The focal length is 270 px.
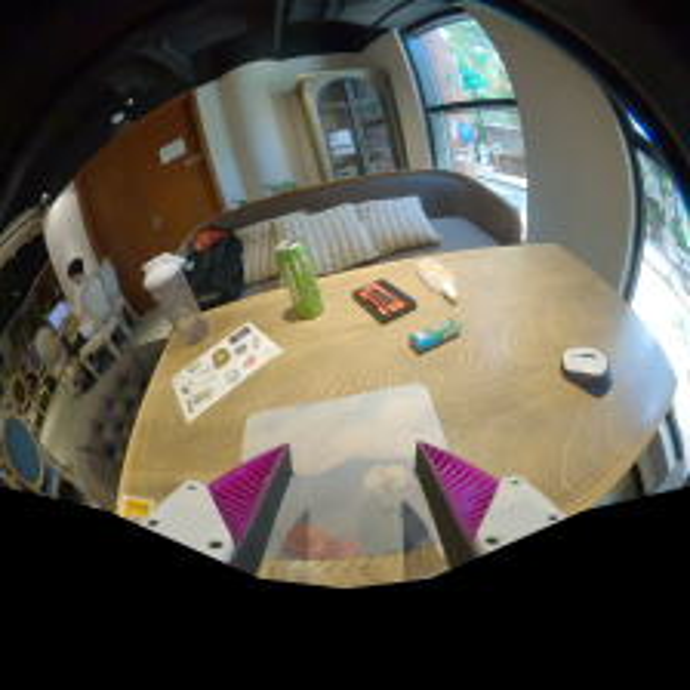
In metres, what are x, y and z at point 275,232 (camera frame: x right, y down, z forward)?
(-0.360, -0.576, 1.277)

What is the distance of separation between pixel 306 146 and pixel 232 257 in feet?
5.99

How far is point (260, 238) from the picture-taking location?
4.373 ft

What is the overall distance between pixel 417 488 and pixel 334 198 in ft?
4.80

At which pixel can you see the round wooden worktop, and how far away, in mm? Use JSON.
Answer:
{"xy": [509, 324], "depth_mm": 407}

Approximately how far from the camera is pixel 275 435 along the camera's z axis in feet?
1.12

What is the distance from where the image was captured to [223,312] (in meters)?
0.63

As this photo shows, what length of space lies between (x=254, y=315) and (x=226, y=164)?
259.6cm

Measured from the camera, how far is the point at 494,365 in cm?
35.5

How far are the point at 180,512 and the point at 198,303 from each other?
4.218ft

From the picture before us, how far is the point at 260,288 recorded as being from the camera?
120.8 centimetres

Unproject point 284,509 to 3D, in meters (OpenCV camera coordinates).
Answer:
(-0.070, 0.191, 0.262)

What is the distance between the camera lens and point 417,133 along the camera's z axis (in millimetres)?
1759

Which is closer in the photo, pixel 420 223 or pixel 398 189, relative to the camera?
pixel 420 223

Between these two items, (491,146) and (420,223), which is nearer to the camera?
(420,223)

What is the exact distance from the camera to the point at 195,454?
1.105 ft

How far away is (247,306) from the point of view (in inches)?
24.62

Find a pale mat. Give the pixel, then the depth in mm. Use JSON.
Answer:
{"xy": [346, 417], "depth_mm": 345}

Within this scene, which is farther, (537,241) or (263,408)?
(537,241)
